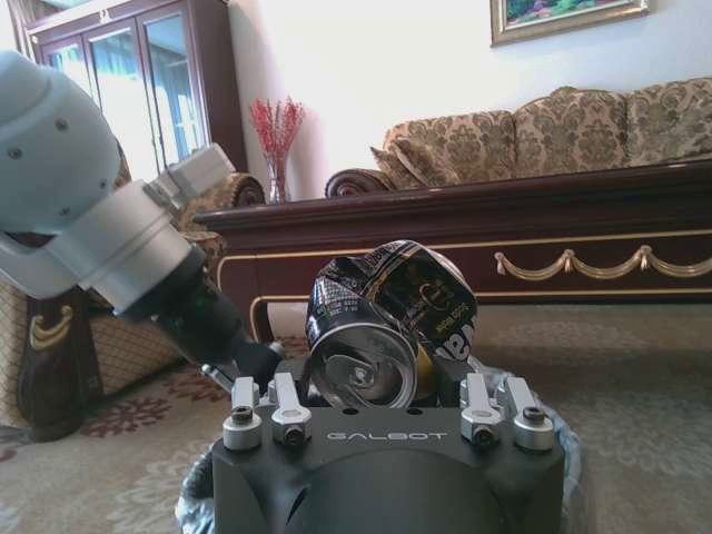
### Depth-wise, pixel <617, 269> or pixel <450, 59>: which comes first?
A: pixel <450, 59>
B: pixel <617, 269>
B

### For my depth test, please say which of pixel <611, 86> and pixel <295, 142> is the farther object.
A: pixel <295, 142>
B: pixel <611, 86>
A

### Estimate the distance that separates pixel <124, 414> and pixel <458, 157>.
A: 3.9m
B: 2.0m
B

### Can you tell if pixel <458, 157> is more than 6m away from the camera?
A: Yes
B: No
B

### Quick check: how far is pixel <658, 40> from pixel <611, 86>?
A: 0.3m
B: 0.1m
A

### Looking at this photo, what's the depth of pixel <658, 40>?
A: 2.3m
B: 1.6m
A

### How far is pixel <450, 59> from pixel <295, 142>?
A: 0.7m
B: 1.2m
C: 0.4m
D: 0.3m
B

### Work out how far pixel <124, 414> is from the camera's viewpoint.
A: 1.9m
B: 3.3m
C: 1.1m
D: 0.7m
C

